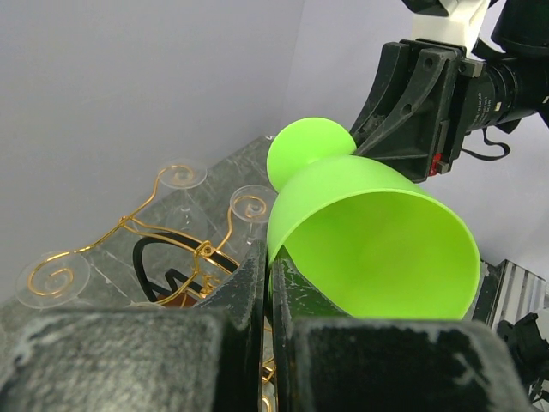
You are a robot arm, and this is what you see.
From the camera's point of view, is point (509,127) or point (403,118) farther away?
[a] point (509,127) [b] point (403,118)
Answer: a
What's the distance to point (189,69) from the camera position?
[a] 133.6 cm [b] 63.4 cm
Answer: b
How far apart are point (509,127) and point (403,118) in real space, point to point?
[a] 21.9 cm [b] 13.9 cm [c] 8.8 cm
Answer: b
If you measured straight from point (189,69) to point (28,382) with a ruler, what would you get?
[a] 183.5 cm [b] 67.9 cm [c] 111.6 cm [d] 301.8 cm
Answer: b
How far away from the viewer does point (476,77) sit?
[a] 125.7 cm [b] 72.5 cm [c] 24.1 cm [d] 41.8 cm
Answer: c
